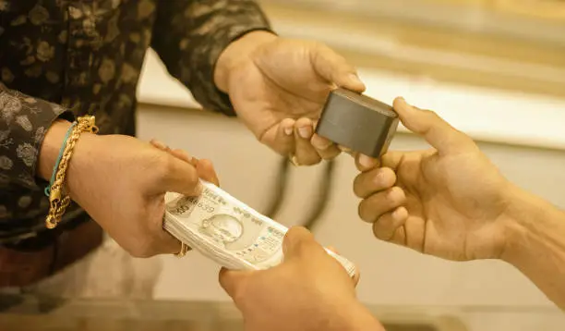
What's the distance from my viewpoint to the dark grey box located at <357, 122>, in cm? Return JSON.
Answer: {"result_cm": 65.4}
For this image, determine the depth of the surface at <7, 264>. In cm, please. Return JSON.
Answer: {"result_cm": 75.4}
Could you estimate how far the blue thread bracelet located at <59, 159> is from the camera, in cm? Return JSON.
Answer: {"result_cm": 57.6}
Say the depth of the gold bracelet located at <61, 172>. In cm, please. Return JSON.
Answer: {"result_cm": 57.8}
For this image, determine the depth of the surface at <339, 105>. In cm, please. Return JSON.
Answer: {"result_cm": 65.6}
